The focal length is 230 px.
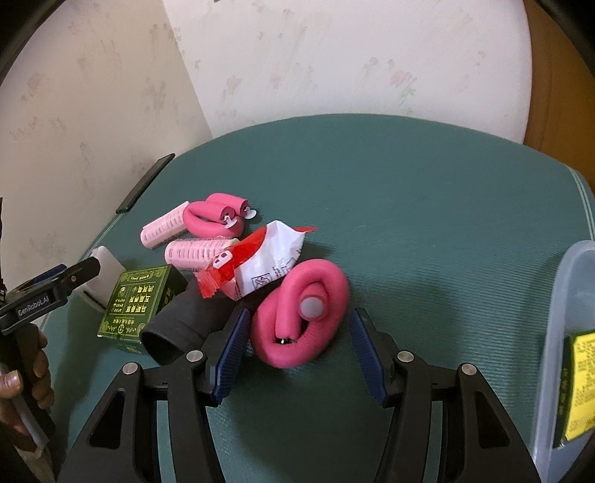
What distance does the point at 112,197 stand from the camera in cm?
34.6

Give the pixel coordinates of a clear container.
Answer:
(564,335)

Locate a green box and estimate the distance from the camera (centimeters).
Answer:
(135, 304), 13.1 centimeters

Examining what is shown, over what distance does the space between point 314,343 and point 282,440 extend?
60mm

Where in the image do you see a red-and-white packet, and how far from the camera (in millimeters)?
(264, 265), 119 millimeters

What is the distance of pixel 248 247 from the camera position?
12.1cm

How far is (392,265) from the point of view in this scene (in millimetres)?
139

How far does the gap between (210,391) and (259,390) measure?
0.062m

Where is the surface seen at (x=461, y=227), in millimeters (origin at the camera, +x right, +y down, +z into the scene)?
(119, -18, 135)

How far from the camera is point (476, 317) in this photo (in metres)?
0.102

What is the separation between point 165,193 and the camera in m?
0.298

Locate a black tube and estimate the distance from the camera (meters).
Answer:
[179,327], 0.099 meters

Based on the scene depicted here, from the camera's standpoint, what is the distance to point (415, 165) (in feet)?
0.560

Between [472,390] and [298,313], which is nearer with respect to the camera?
[472,390]

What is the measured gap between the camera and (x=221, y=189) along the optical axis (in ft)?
0.789

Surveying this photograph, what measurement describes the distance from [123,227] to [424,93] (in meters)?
0.604

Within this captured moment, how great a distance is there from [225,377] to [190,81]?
67.8 cm

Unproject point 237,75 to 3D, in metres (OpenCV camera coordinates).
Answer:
(-0.144, -0.422, 0.413)

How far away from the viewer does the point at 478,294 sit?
0.109 m

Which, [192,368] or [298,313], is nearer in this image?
[192,368]

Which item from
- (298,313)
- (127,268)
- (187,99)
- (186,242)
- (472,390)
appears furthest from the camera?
(187,99)
